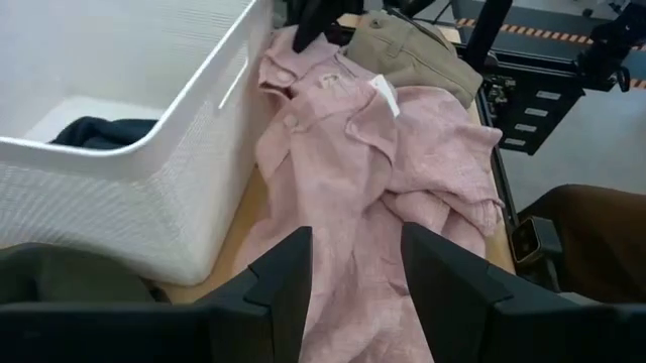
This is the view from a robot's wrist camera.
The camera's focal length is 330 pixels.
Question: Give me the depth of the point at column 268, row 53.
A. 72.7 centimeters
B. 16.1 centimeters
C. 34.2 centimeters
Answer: C.

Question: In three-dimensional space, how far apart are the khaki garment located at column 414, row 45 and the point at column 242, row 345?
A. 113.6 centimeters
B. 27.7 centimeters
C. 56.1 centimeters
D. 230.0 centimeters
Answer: C.

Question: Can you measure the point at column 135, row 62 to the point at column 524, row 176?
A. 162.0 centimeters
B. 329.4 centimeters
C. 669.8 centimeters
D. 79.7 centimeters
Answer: A.

